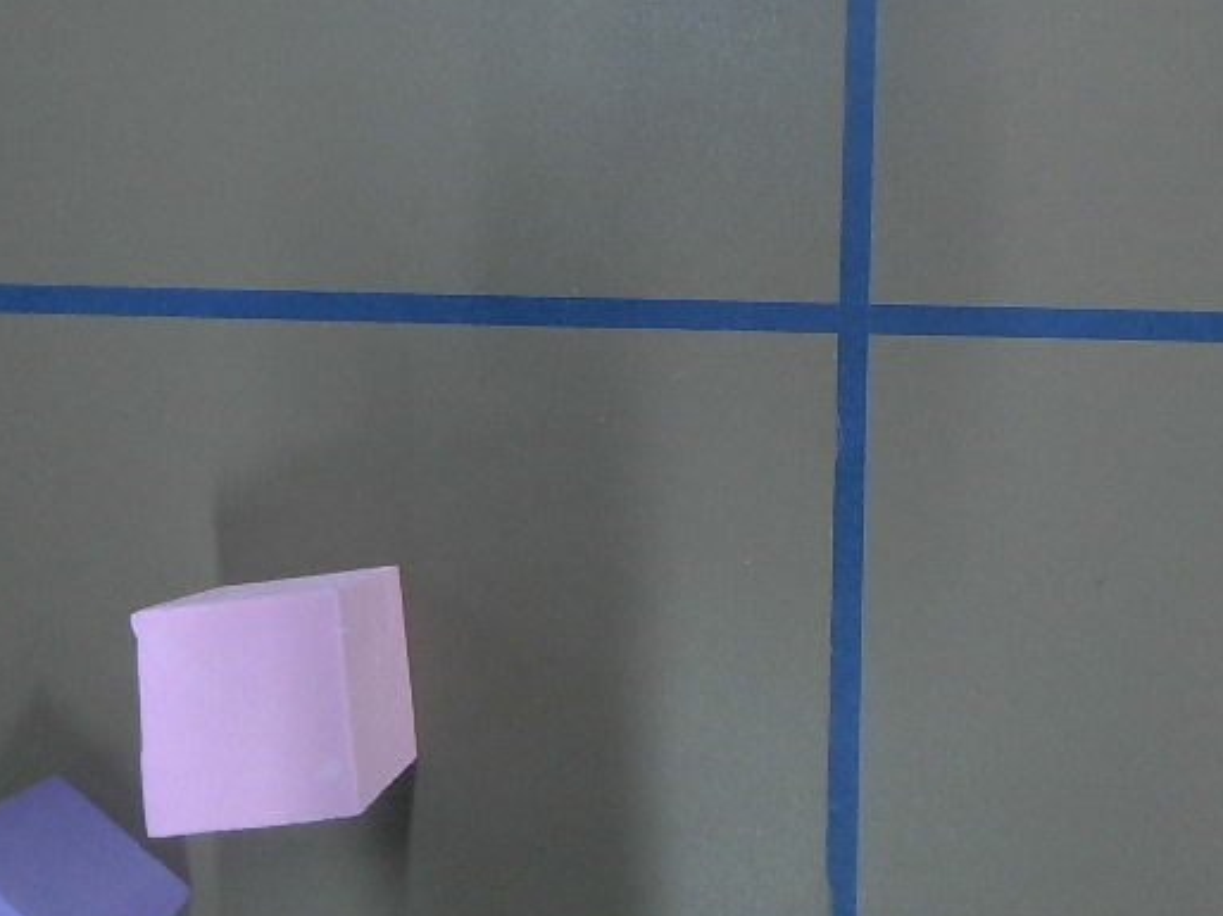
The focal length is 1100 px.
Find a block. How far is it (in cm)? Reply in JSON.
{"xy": [272, 681], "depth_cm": 30.4}
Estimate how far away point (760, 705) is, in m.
0.36
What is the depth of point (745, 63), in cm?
37.2
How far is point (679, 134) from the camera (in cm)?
37.2
